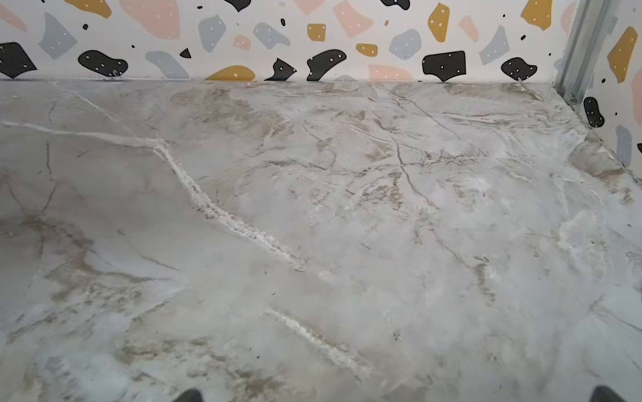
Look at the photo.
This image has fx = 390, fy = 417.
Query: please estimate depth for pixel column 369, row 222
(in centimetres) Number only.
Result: 28
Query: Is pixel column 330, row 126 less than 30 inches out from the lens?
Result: yes
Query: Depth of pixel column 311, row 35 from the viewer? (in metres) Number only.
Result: 0.46
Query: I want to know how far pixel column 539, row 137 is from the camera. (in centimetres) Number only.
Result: 34
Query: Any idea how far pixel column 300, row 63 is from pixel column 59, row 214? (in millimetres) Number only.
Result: 281
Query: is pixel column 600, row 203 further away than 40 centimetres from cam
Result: no
